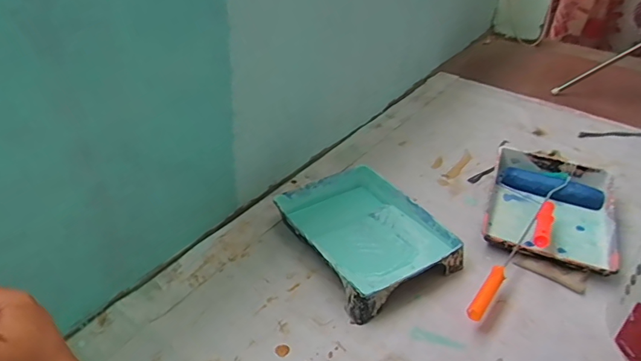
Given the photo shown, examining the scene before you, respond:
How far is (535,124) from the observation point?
1.383 metres

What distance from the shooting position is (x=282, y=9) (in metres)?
1.039

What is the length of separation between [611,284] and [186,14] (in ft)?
2.995

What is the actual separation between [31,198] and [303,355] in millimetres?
486

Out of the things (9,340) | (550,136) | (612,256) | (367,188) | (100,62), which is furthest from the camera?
(550,136)

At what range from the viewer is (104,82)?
692mm

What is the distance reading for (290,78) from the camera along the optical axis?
1.102 m

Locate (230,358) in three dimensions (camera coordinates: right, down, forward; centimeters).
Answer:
(-15.1, 29.8, 76.7)

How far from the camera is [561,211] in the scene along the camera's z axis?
102.3 cm

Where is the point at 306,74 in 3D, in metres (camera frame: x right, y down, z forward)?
(-0.034, -0.266, 1.152)

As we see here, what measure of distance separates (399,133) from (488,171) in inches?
10.96

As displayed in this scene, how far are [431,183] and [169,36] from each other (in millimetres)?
719

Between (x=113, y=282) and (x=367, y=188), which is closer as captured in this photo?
(x=113, y=282)

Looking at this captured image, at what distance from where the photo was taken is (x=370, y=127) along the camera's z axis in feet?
4.400

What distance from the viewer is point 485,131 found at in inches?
52.71

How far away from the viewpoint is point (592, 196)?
3.415 feet

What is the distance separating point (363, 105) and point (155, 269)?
0.739 m

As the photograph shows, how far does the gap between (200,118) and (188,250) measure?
28.7cm

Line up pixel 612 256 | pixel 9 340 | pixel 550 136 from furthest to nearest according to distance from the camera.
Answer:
pixel 550 136 → pixel 612 256 → pixel 9 340

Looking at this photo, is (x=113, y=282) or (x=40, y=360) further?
(x=113, y=282)

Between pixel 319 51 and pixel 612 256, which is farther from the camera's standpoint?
pixel 319 51

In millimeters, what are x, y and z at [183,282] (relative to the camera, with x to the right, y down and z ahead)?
(-266, 198, 891)

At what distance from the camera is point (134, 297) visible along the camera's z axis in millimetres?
859
